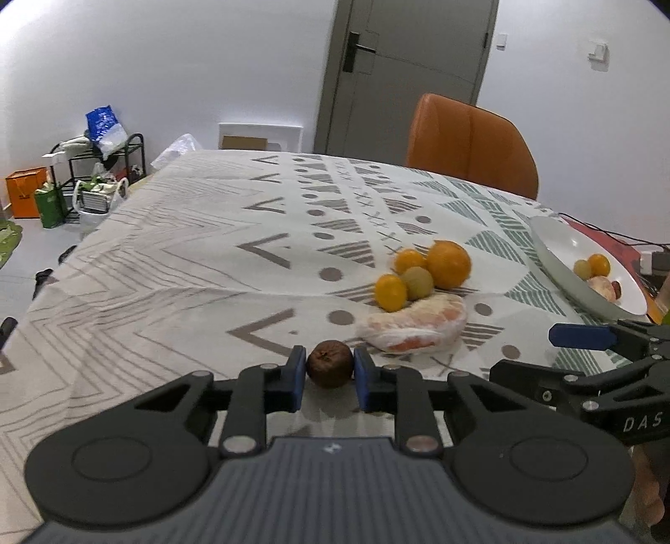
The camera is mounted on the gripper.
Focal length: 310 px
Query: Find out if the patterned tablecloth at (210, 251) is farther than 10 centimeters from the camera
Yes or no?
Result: Yes
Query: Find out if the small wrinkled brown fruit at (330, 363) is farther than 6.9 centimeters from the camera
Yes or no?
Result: Yes
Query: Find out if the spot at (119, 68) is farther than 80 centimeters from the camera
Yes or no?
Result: Yes
